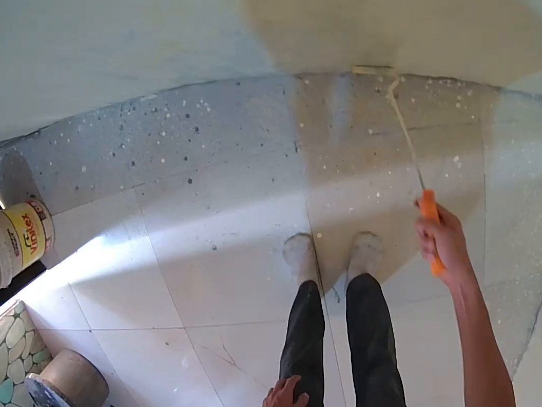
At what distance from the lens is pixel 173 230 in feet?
3.634

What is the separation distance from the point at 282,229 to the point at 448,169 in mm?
576

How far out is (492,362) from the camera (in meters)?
0.310

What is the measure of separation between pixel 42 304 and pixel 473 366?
75.20 inches

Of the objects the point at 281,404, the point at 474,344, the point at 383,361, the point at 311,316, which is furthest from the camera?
the point at 311,316

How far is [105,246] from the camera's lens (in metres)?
1.201

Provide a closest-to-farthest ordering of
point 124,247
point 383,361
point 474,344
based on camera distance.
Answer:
1. point 474,344
2. point 383,361
3. point 124,247

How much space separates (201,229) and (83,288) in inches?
29.81

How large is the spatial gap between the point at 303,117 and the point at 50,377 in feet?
5.505

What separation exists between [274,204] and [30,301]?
155.7 centimetres

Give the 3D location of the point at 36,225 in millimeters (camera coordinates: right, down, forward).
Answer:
(-1044, 54, 1109)

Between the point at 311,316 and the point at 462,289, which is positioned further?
the point at 311,316

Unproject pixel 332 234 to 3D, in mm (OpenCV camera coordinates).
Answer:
(198, 100, 999)

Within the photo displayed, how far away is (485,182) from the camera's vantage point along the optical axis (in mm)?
876

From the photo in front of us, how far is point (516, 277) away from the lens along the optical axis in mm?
928

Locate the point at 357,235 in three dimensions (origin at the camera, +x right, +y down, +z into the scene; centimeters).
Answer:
(27.7, 10.2, 98.4)

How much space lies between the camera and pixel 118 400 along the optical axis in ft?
4.716

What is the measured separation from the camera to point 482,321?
1.147 ft

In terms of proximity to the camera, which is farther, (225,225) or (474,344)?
(225,225)

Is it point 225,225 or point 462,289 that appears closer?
point 462,289

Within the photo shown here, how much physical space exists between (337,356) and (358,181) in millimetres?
524

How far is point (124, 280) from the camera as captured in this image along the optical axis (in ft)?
4.004

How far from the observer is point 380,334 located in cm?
66.5
